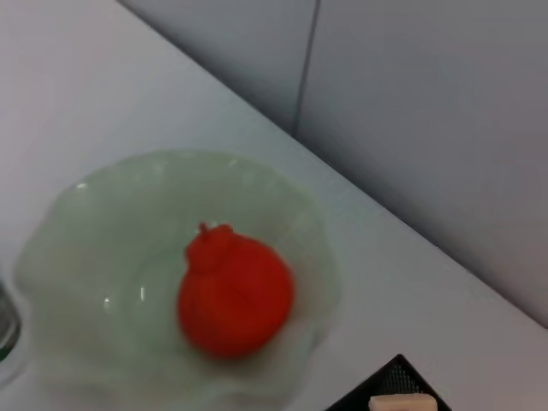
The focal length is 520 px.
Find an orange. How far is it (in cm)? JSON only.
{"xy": [235, 292], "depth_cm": 35.0}
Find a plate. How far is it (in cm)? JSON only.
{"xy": [95, 215], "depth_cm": 41.1}
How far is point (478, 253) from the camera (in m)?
0.47
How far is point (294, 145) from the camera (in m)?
0.54
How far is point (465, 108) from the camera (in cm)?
39.8
